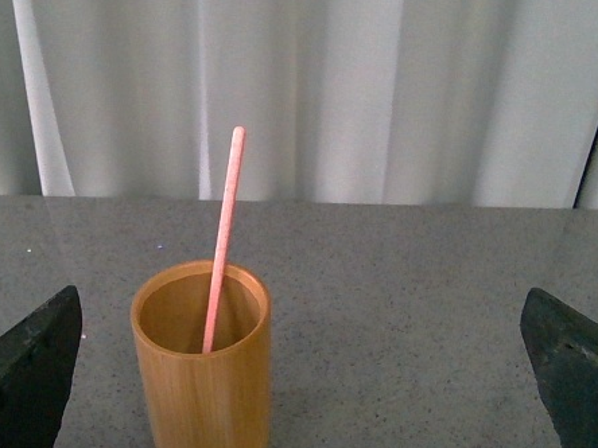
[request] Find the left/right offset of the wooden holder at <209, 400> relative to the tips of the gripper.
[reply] 2.9 centimetres to the left.
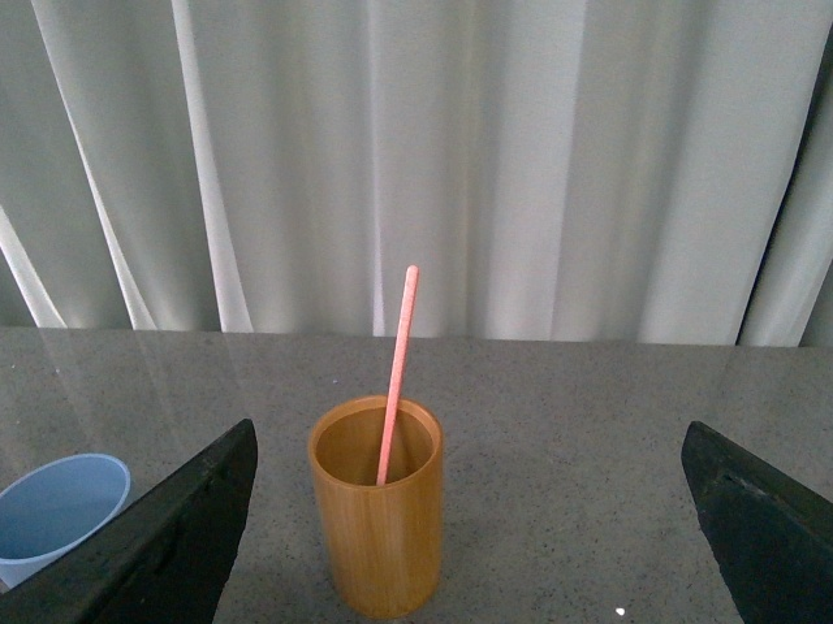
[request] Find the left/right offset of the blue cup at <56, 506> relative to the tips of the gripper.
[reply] 24.8 centimetres to the left.
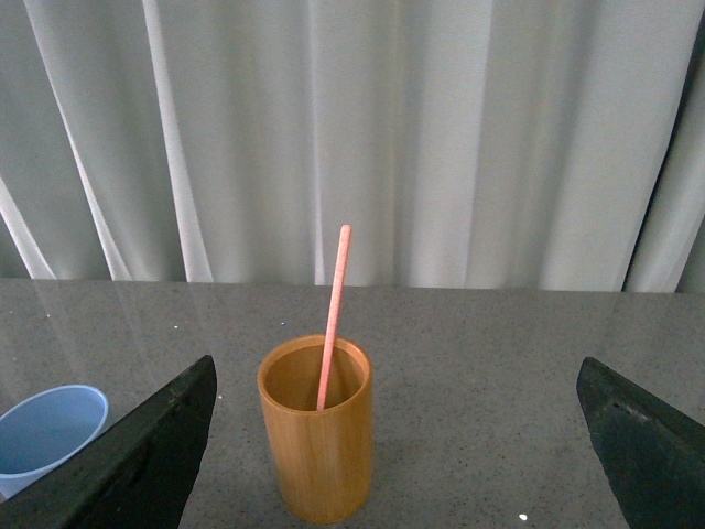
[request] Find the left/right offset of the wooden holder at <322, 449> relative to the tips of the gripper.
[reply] 2.9 centimetres to the left.
